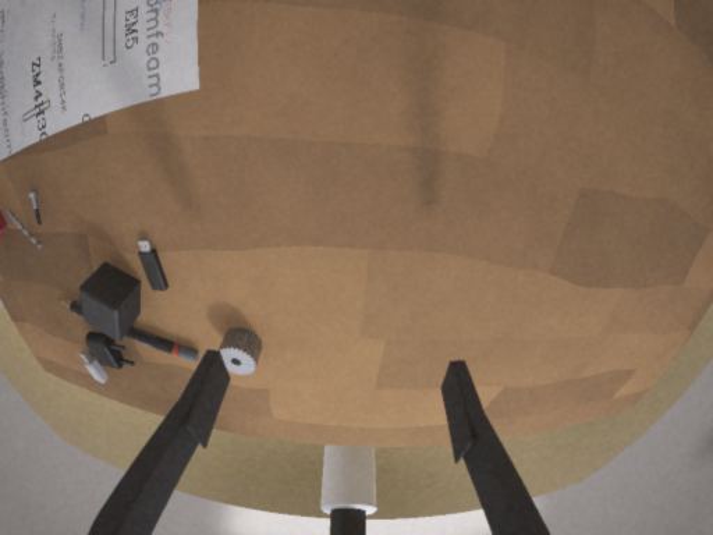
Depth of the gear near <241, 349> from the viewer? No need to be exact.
17 centimetres.
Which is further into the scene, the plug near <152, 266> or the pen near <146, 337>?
The pen.
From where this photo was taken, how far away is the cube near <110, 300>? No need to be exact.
14 centimetres.
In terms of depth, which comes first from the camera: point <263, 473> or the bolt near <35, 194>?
The bolt near <35, 194>.
